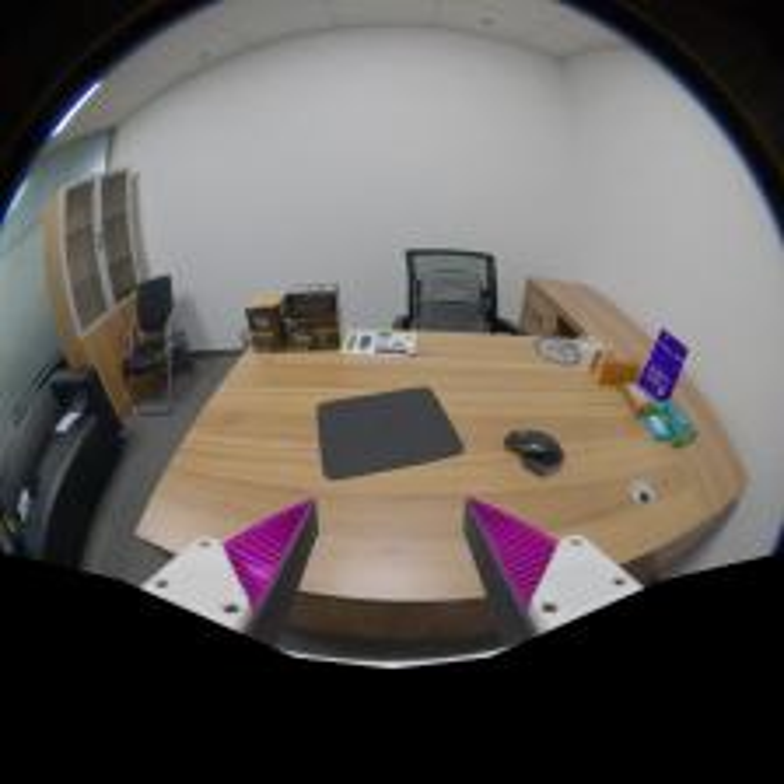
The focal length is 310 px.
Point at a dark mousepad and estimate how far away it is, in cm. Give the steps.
Pixel: (390, 432)
Edge pixels: (318, 443), (449, 421)
Span in pixels = √((449 − 318)² + (443 − 421)²) = 133 px
Actual span ≈ 26.0 cm
Distance = focal length × actual span / span in pixels = 310 × 26.0 / 133 = 60.6 cm
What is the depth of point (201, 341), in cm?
218.1
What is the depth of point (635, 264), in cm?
106.3
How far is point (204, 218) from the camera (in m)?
1.599
